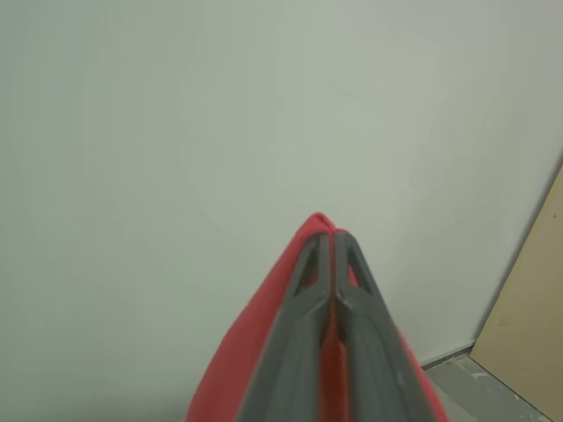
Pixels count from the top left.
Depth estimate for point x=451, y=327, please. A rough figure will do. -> 1.19m
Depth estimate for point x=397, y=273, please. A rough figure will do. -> 0.89m
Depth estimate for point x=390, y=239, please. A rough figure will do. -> 0.83m
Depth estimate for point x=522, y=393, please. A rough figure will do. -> 1.28m
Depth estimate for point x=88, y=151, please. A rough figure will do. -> 0.47m
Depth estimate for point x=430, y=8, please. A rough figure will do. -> 0.60m
